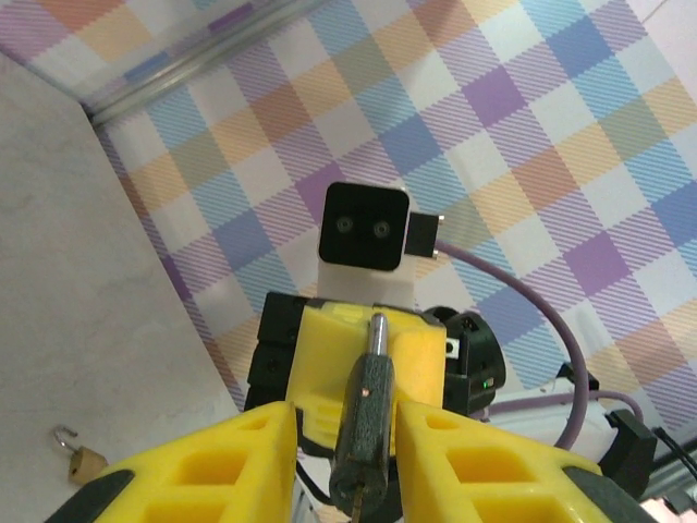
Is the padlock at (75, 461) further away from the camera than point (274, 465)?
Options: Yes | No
Yes

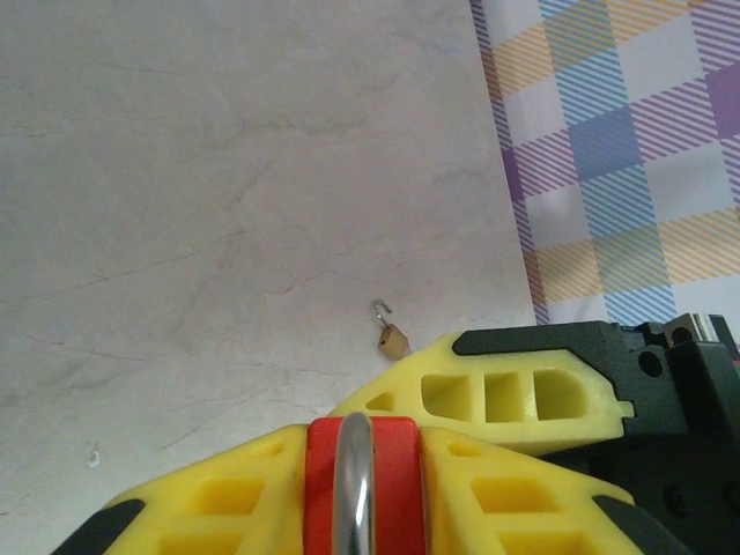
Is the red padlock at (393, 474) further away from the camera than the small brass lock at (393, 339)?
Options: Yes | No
No

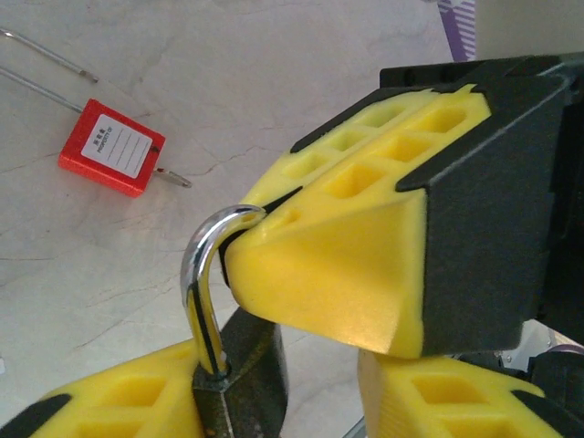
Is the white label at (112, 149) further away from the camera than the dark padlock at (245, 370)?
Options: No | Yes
Yes

